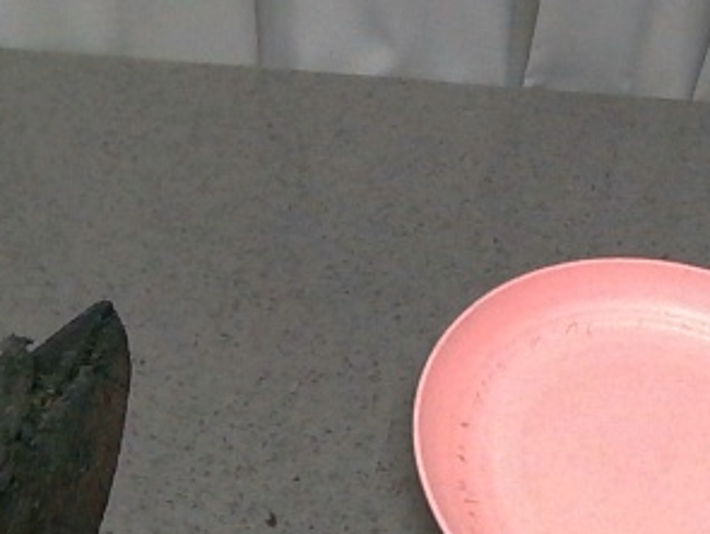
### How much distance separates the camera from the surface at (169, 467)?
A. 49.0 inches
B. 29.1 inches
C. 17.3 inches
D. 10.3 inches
C. 17.3 inches

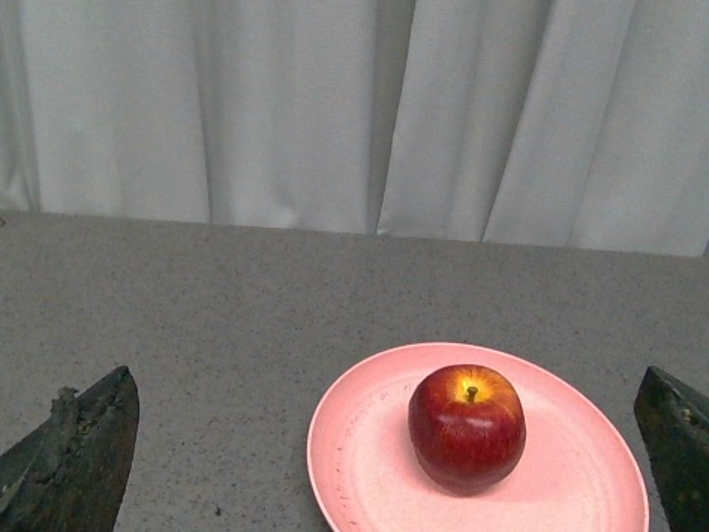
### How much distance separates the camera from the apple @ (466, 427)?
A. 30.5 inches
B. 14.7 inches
B. 14.7 inches

